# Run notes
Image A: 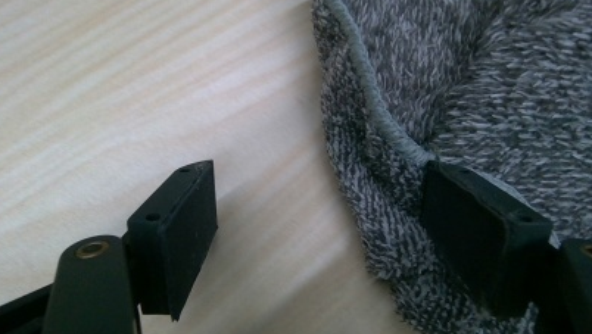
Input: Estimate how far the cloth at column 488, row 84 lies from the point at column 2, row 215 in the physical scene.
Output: Approximately 167 millimeters
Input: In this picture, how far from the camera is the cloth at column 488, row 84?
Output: Approximately 107 millimeters
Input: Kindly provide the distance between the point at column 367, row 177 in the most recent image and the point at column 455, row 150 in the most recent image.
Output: Approximately 31 millimeters
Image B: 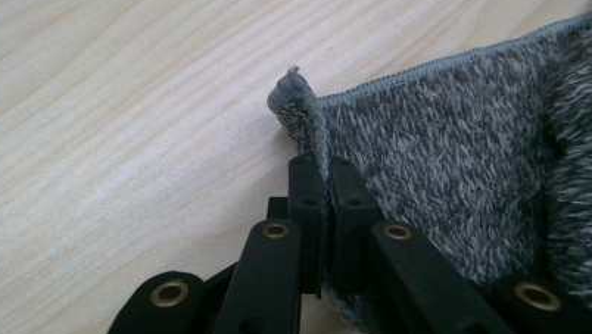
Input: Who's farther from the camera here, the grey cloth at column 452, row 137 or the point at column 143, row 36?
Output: The point at column 143, row 36
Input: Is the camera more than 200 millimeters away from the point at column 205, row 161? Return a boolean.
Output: False
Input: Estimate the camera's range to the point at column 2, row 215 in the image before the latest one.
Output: Approximately 103 millimeters
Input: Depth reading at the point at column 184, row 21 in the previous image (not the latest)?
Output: Approximately 134 millimeters
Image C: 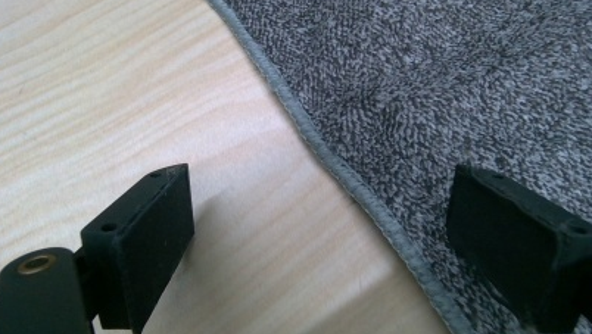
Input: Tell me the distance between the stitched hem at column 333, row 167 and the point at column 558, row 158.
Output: Approximately 68 millimeters
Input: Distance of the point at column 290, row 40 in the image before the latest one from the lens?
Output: Approximately 136 millimeters
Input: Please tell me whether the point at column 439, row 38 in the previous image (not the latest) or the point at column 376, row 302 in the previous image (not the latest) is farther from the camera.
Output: The point at column 439, row 38 in the previous image (not the latest)
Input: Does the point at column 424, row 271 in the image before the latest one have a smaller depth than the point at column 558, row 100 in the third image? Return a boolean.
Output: True
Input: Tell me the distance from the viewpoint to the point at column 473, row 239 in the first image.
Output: Approximately 75 millimeters
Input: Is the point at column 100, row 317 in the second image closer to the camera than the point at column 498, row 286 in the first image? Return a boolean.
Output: False
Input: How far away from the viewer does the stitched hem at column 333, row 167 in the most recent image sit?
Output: Approximately 109 millimeters
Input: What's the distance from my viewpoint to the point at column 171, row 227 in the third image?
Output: Approximately 78 millimeters
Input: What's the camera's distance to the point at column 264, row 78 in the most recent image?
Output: Approximately 125 millimeters
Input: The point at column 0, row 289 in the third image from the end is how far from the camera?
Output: Approximately 97 millimeters
